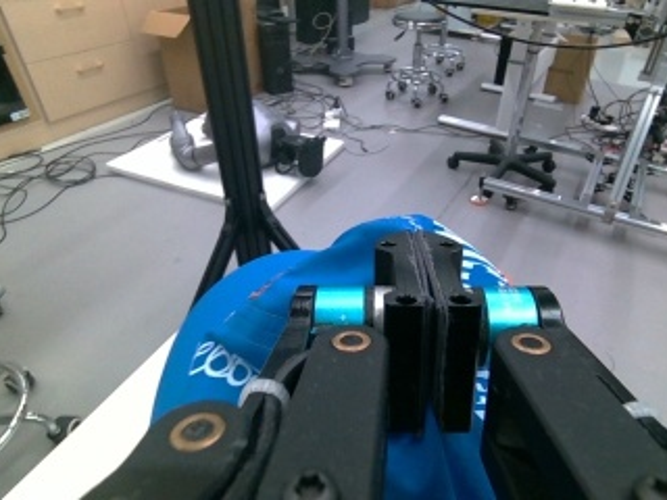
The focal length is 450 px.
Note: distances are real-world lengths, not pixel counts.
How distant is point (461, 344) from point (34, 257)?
6.165 feet

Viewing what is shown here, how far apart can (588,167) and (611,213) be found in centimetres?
57.1

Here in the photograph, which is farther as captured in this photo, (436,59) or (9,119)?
(436,59)

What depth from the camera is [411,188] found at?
1.975m

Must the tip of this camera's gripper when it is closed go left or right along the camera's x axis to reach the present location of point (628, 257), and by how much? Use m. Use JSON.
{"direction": "right", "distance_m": 1.068}

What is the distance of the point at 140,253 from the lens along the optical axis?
5.374ft

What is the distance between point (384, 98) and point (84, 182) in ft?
5.853

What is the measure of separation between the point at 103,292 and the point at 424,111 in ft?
6.688

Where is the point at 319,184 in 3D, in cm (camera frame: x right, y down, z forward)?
(-5.5, -29.1, 202.0)

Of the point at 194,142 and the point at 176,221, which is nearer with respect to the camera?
the point at 176,221

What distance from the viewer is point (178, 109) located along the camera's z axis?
275.5 centimetres

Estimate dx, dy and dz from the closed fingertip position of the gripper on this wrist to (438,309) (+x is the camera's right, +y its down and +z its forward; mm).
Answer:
(1, 4, -28)

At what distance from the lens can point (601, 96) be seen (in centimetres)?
274.9

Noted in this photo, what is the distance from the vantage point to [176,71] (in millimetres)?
2603

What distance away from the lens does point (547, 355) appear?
2.60 inches

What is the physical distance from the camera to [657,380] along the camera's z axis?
1156 millimetres

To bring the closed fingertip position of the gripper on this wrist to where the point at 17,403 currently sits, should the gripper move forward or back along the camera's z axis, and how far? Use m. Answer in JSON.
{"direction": "forward", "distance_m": 1.010}

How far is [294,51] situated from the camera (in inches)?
137.41

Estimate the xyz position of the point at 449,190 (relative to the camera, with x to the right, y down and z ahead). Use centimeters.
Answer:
(51.2, -26.2, 196.1)

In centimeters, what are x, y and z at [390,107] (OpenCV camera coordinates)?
(35.8, -88.2, 277.1)

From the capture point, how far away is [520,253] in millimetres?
1596

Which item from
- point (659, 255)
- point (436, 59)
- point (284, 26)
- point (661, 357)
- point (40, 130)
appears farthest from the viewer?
point (436, 59)

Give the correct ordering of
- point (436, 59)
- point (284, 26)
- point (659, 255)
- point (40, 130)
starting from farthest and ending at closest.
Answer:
point (436, 59) > point (284, 26) > point (40, 130) > point (659, 255)

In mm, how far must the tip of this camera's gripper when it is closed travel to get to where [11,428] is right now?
1177

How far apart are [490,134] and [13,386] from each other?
2251 mm

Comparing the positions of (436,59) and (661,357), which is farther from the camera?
(436,59)

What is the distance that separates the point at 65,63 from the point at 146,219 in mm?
1131
